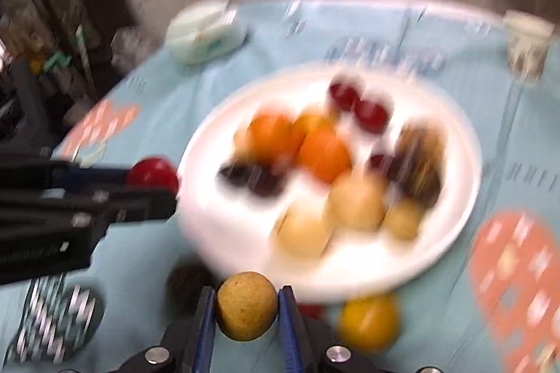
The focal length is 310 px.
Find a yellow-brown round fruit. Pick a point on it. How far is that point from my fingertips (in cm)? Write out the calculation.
Where the fingertips would meet: at (251, 303), depth ≈ 12.9 cm
Yellow-brown round fruit: at (246, 306), depth ≈ 10.9 cm
Forward = object depth - fingertip depth = 10.9 - 12.9 = -2.0 cm
Right of the fingertips ≈ -0.2 cm
Down from the fingertips ≈ -0.5 cm
Straight-line distance = √(forward² + right² + down²) = √((-2.0)² + (-0.2)² + (-0.5)²) = 2.1 cm
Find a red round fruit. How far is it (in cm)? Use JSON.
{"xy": [152, 174], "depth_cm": 16.1}
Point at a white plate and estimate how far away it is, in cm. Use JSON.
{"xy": [455, 212], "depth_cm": 17.7}
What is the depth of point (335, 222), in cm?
20.5
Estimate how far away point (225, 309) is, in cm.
11.1
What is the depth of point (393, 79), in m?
0.264
